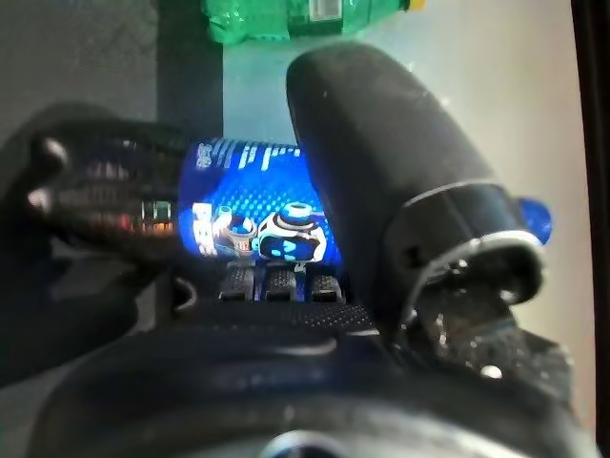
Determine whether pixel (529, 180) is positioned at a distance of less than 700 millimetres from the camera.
Yes
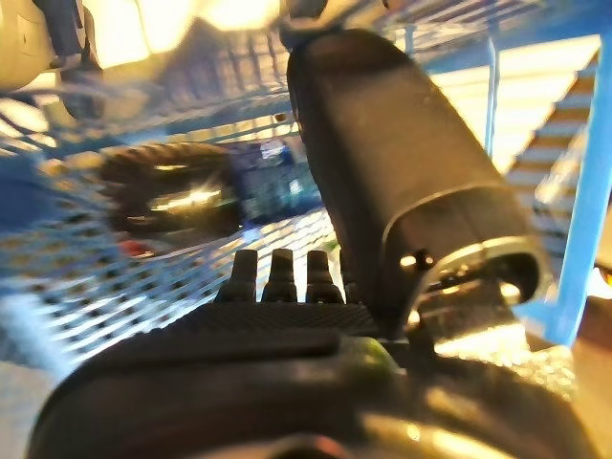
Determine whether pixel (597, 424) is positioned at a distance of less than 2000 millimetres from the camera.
Yes
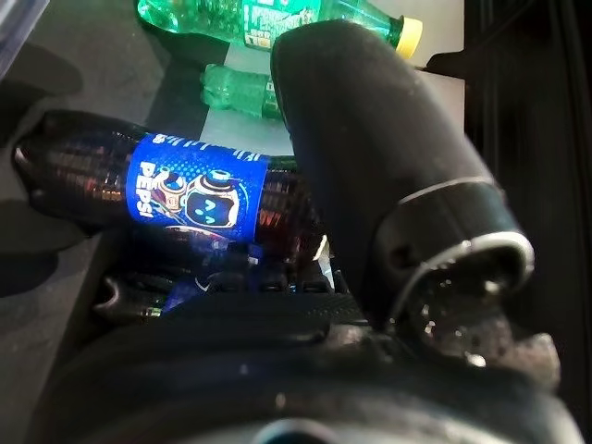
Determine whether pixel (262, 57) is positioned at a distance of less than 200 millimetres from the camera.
No
